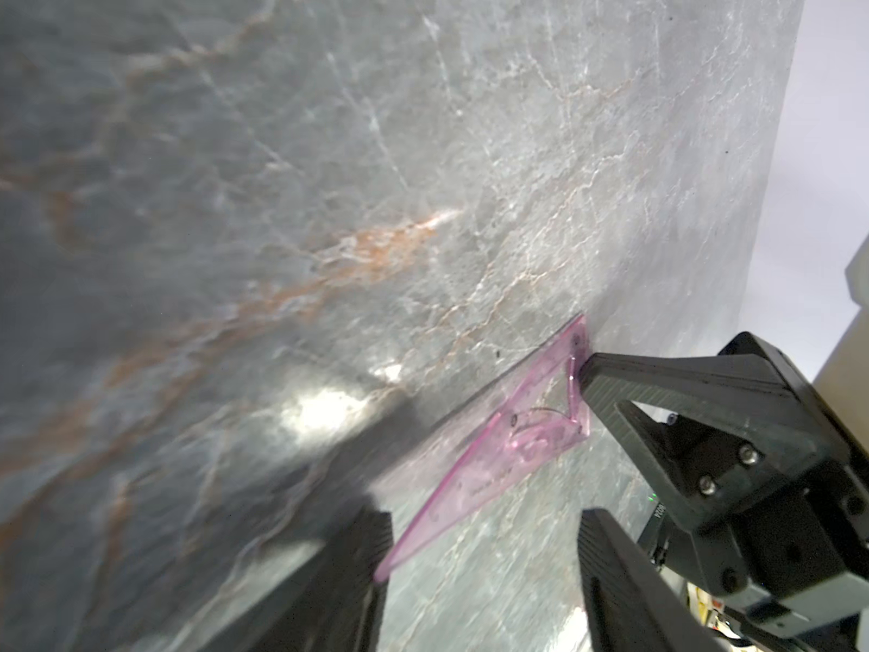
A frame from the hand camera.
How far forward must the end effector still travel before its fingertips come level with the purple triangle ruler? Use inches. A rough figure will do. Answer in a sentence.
That'd be 2 inches.
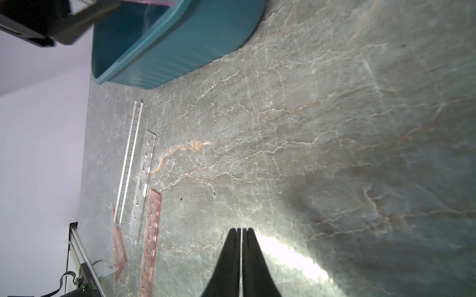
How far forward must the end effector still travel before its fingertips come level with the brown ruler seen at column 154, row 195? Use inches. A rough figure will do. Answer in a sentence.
That'd be 4 inches.
